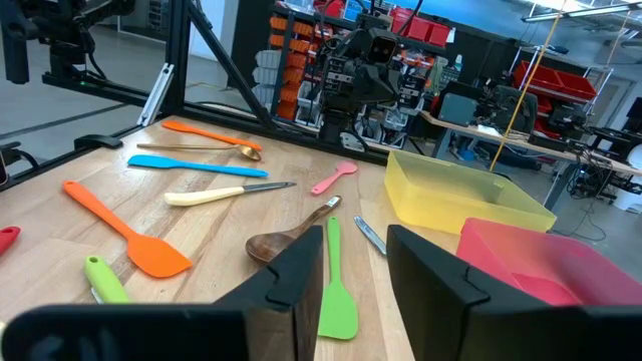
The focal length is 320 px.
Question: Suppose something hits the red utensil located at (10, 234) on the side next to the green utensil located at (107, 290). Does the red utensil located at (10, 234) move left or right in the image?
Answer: left

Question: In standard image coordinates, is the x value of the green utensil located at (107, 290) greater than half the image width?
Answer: no

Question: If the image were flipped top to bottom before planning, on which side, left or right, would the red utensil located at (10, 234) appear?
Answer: left

